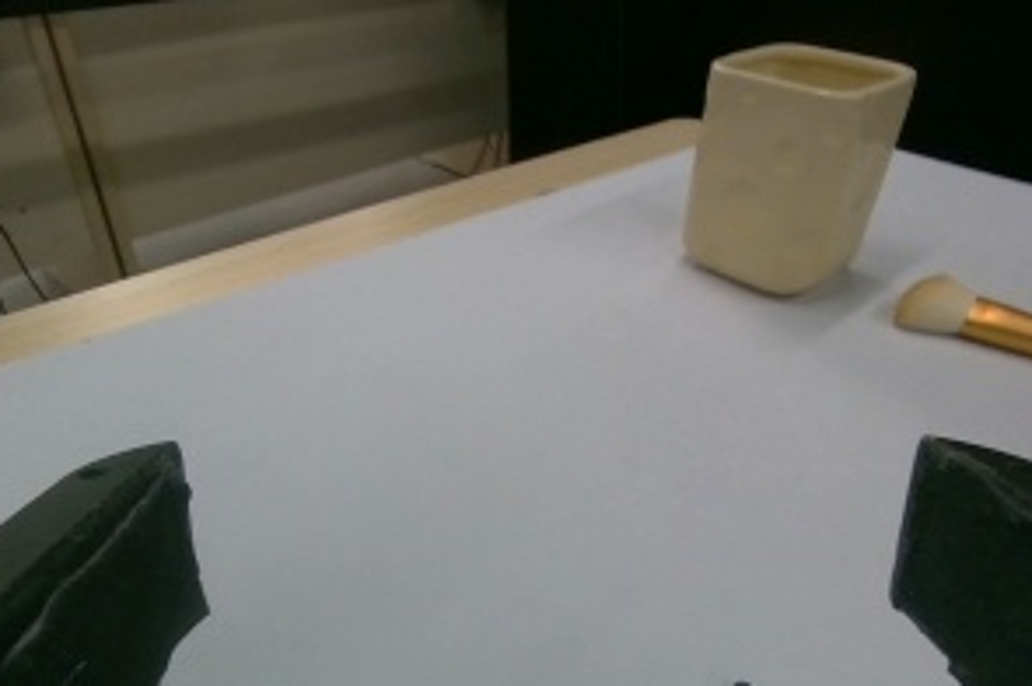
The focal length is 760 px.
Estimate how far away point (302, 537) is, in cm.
27.1
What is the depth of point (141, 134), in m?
1.374
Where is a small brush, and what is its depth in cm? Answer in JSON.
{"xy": [939, 306], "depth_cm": 37.5}
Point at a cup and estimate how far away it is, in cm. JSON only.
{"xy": [806, 103], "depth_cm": 34.8}
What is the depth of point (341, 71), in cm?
157.1
